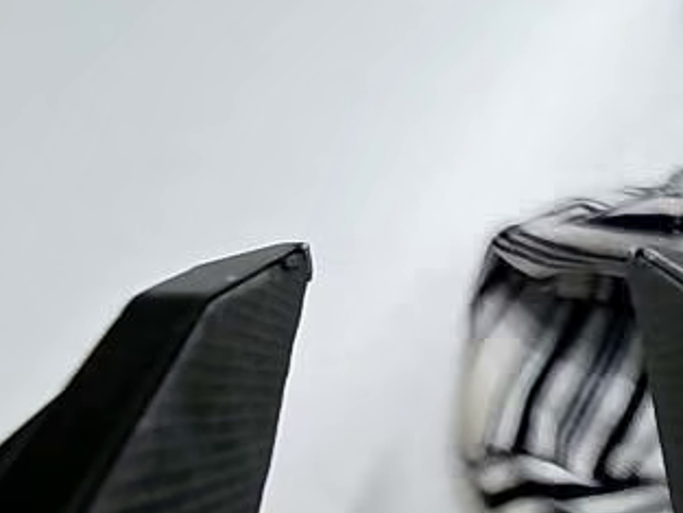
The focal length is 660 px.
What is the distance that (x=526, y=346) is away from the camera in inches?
5.61

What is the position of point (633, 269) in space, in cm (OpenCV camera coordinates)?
(4.4, 0.2, 9.3)

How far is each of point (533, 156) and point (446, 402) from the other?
0.069 m

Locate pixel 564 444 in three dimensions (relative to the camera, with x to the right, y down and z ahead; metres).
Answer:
(0.045, 0.039, 0.131)

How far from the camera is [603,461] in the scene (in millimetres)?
127

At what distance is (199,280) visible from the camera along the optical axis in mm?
83

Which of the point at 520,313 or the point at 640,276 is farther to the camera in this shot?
the point at 520,313

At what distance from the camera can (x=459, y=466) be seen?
13.6 cm

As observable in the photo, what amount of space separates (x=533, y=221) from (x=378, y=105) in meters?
0.056

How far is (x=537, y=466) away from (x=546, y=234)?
5.0cm

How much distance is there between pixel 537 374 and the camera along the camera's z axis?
0.456 feet

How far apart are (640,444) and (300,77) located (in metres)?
0.128

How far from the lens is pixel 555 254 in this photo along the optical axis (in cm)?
14.2

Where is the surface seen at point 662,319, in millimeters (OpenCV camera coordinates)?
(42, 8, 80)

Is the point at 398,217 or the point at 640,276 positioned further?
the point at 398,217

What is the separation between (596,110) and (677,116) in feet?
0.075

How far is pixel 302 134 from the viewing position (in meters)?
0.177

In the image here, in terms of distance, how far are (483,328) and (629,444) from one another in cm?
4.0

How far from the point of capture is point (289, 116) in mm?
180

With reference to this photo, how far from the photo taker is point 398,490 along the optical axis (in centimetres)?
13.5
